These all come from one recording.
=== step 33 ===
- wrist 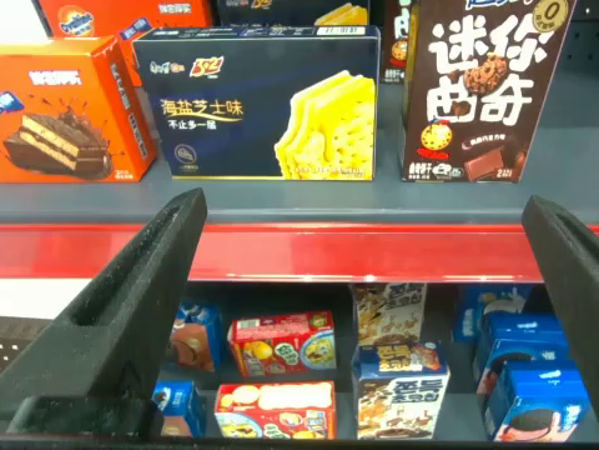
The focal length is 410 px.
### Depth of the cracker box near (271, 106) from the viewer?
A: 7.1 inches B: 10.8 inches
B

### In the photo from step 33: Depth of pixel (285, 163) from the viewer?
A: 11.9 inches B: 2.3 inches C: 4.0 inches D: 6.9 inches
A

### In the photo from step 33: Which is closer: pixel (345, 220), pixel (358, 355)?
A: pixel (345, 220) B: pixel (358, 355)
A

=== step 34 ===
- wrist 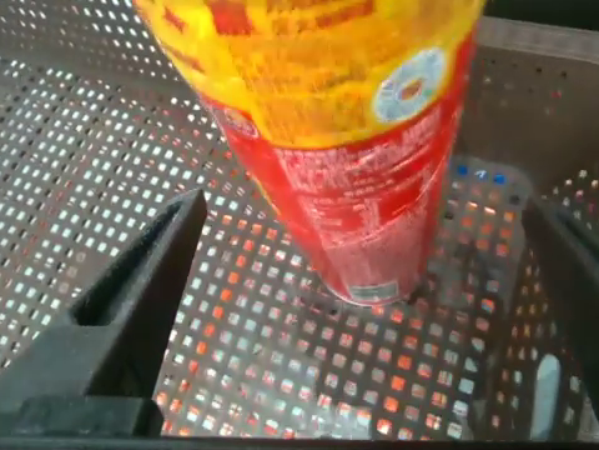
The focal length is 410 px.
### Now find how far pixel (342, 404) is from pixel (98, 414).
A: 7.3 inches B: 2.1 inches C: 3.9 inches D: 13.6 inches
A

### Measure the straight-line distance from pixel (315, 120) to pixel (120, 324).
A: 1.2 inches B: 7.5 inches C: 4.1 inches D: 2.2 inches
D

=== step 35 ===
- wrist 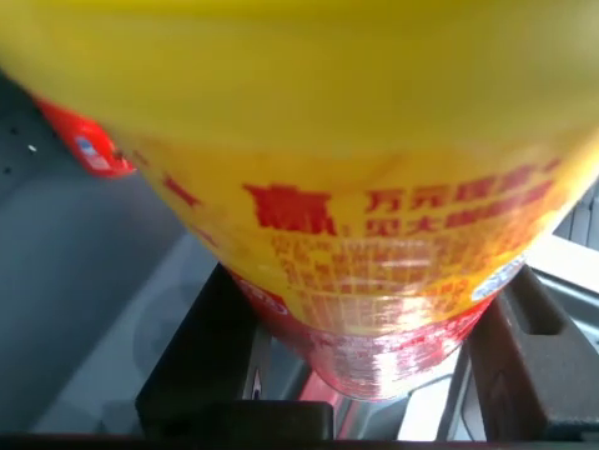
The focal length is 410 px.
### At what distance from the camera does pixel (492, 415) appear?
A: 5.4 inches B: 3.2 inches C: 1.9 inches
B

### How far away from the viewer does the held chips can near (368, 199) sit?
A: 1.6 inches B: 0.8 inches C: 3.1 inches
A

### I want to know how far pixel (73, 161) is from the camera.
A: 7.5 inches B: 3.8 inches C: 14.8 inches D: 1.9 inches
C

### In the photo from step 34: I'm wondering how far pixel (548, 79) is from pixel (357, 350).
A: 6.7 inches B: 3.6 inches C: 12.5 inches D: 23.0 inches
A

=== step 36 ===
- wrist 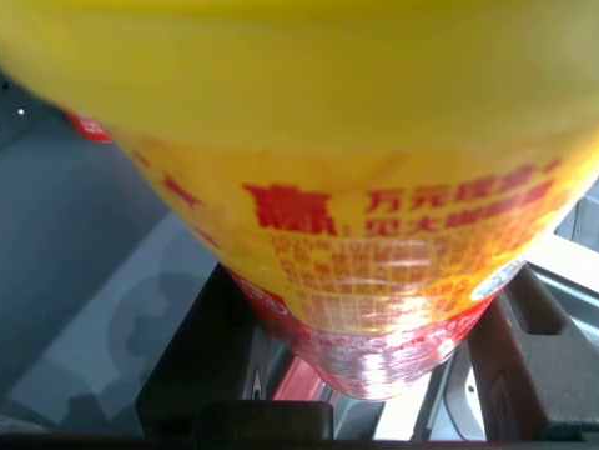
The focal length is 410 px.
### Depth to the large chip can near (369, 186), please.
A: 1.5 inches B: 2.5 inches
A

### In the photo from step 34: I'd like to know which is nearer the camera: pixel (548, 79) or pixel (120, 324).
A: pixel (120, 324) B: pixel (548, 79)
A

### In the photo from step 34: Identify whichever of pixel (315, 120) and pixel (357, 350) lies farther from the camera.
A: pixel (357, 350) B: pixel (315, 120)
A

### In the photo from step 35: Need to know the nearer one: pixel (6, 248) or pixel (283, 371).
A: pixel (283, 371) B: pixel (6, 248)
A

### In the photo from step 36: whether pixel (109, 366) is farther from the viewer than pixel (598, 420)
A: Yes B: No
A

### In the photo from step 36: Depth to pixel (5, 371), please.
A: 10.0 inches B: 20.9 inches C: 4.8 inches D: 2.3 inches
A

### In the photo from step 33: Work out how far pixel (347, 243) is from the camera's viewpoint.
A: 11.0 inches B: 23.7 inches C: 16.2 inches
A

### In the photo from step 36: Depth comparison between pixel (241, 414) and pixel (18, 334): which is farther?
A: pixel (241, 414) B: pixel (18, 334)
B

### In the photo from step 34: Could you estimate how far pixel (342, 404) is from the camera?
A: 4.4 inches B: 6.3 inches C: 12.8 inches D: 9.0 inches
D

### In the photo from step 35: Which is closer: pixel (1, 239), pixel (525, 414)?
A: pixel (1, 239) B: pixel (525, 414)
B

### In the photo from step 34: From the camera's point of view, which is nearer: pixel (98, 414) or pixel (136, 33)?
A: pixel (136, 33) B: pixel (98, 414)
B

